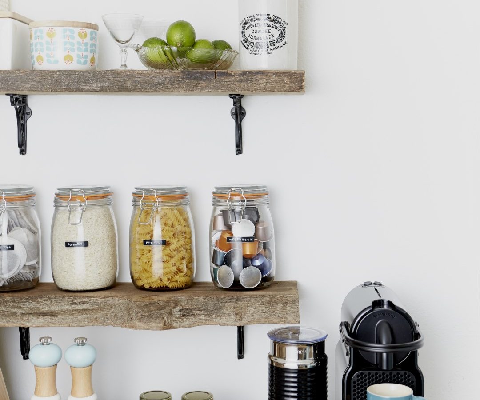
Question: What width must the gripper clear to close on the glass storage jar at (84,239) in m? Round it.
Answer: 0.1 meters.

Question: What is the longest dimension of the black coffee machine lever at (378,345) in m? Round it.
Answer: 0.1 meters.

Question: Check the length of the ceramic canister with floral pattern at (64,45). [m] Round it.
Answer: 0.1 meters.

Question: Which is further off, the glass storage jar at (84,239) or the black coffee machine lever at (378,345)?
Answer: The glass storage jar.

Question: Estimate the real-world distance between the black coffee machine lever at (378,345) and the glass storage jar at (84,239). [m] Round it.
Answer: 0.5 meters.

